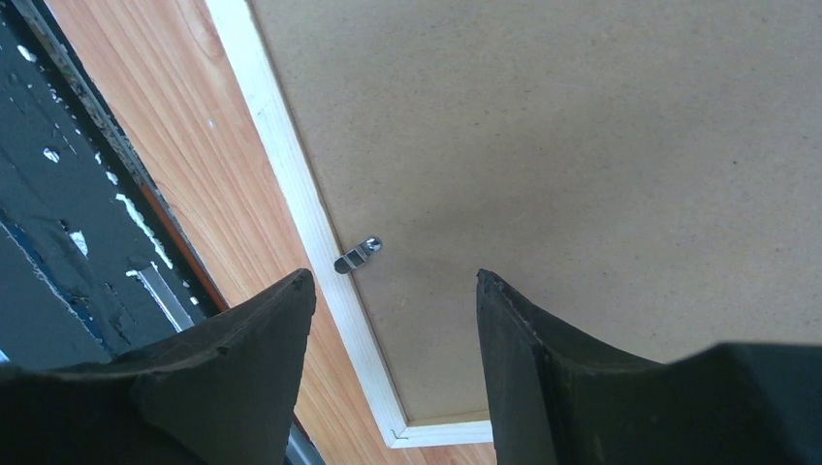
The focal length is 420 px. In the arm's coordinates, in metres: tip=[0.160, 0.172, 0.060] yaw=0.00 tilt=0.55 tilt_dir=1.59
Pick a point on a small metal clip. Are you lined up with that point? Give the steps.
Small metal clip: at (355, 257)
Where the gripper would land: (395, 243)
Error right in the picture ≈ -0.019 m
Error up in the picture ≈ -0.007 m
Picture right, in the arm's axes = (cos(yaw), sin(yaw)) = (cos(0.00), sin(0.00)) = (1.000, 0.000)
Picture up, in the arm's axes = (-sin(yaw), cos(yaw)) = (0.000, 1.000)
Move = error right × picture right + error up × picture up = -0.019 × (1.000, 0.000) + (-0.007) × (0.000, 1.000) = (-0.019, -0.007) m
Goal = tip + move = (0.160, 0.172) + (-0.019, -0.007) = (0.141, 0.165) m
Length of the move = √((-0.019)² + (-0.007)²) = 0.02025 m
Lined up (within 0.02 m)? 0.02025 ≥ 0.02, so no
